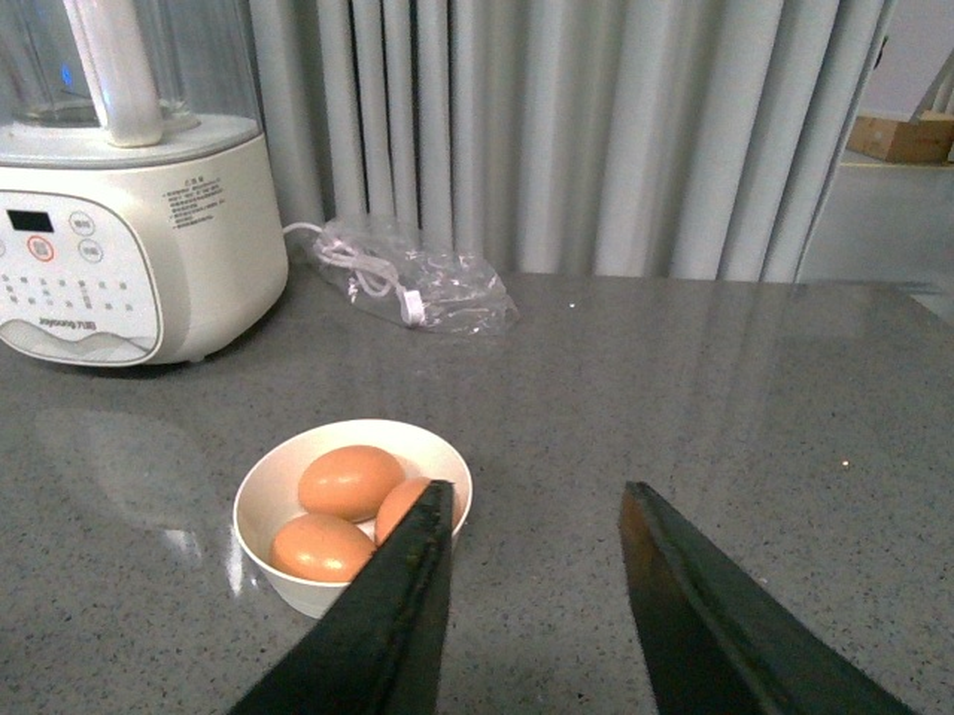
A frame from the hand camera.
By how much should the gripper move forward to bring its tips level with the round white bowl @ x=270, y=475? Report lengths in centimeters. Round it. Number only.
17
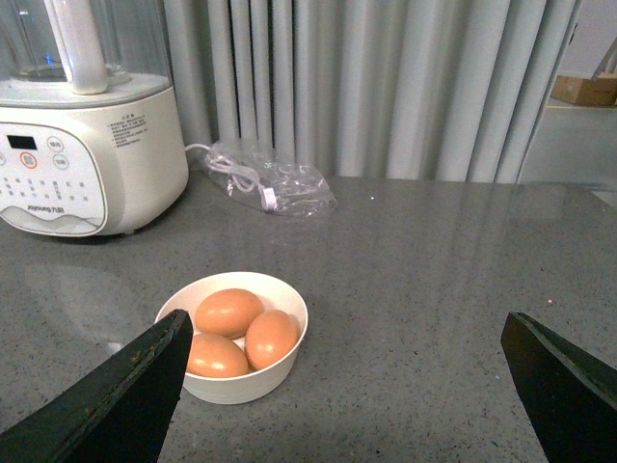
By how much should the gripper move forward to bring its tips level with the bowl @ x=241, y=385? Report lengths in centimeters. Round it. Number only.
10
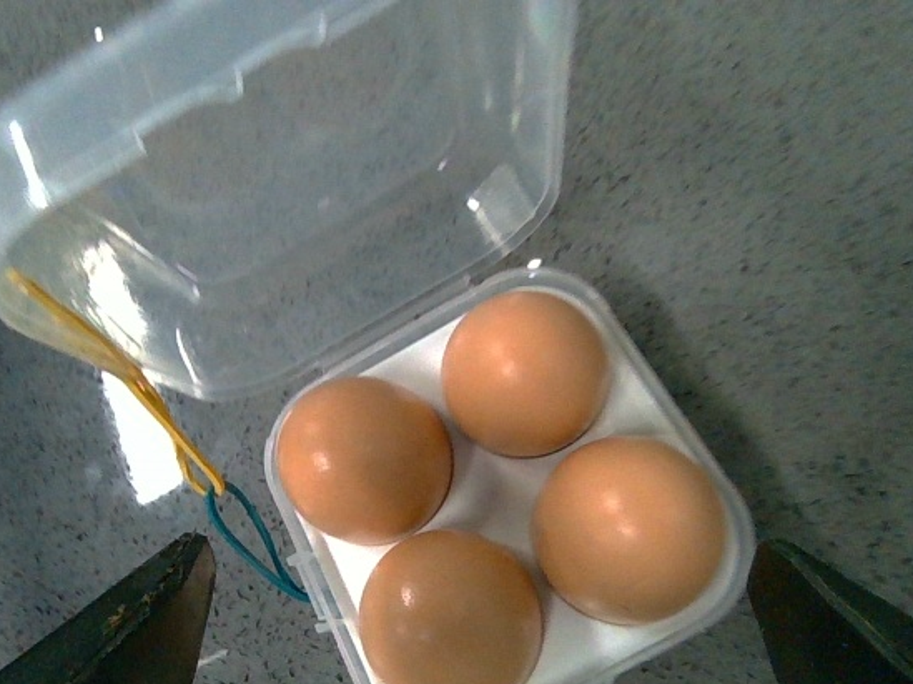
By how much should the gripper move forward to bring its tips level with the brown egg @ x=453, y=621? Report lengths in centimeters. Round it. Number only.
2
